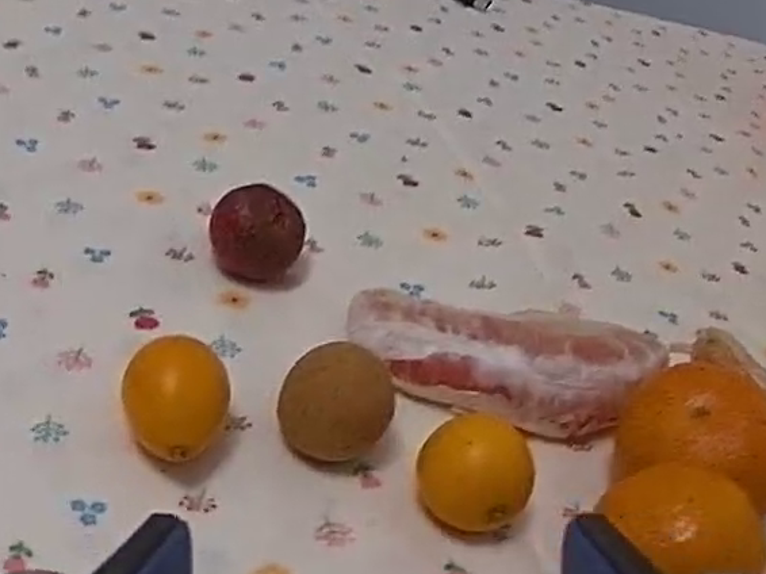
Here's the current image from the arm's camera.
Input: If the round brown fruit seen at (336, 397) stays put and the small orange seen at (704, 416) is nudged sideways toward it, is the small orange seen at (704, 416) nudged left or right? Format: JSON
Output: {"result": "left"}
Input: Suppose the small orange seen at (704, 416) is centered in the frame; which way should the camera turn to center the round brown fruit seen at (336, 397) instead, right or left? Format: JSON
Output: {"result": "left"}
